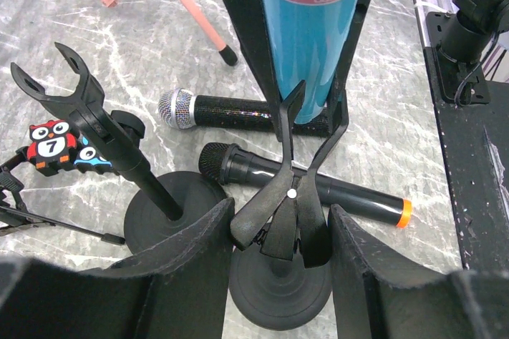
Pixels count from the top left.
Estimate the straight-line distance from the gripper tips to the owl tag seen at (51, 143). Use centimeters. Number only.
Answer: 36.3
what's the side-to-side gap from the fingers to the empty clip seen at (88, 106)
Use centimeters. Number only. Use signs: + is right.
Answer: -12.1
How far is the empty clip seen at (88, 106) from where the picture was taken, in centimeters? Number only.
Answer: 18.5
